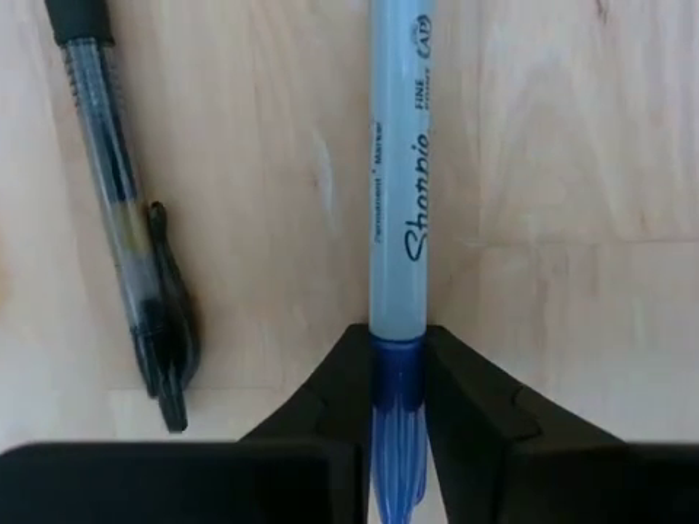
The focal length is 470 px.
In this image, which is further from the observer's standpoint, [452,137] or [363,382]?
[452,137]

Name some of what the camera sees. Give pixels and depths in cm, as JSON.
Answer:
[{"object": "black pen", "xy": [130, 219], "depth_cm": 10.0}, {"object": "light-blue Sharpie fine marker", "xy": [398, 189], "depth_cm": 9.4}]

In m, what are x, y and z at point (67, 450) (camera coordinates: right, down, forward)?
(-0.021, 0.014, 0.034)

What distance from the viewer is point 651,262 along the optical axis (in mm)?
101

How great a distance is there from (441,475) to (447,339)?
0.025m

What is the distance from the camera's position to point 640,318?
0.105 metres

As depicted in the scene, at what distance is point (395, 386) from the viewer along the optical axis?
100mm

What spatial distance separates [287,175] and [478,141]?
0.041 meters

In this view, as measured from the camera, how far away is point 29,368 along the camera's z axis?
124mm

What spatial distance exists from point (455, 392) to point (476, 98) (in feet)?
0.193

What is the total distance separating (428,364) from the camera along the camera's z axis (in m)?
0.090

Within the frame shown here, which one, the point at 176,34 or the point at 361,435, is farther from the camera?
the point at 176,34

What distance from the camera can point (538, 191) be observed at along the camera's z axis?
0.327 ft

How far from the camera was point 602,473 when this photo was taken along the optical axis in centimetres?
4.0

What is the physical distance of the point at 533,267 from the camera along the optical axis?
4.10 inches

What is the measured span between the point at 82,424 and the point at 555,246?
130mm

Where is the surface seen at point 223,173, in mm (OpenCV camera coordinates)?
(-28, -20, 105)

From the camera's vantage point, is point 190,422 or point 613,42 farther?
point 190,422
